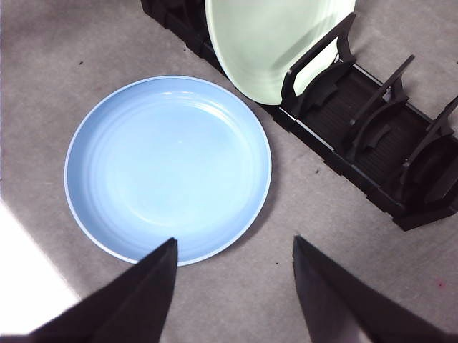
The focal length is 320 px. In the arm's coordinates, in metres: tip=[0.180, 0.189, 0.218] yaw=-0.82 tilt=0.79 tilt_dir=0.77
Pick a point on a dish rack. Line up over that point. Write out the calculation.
Dish rack: pixel (361, 153)
Where the gripper would land: (236, 287)
Offset right in the picture ≈ 0.131 m
Offset up in the picture ≈ 0.135 m
Picture right, in the arm's axes = (cos(yaw), sin(yaw)) = (cos(-0.82), sin(-0.82)) = (0.682, -0.731)
Picture up, in the arm's axes = (-sin(yaw), cos(yaw)) = (0.731, 0.682)
Move = offset right × picture right + offset up × picture up = 0.131 × (0.682, -0.731) + 0.135 × (0.731, 0.682) = (0.188, -0.004) m
Target = tip + move = (0.180, 0.189) + (0.188, -0.004) = (0.368, 0.185) m
Length of the move = √(0.188² + (-0.004)²) = 0.188 m
Lined up before the move (within 0.02 m)? 0.188 ≥ 0.02, so no
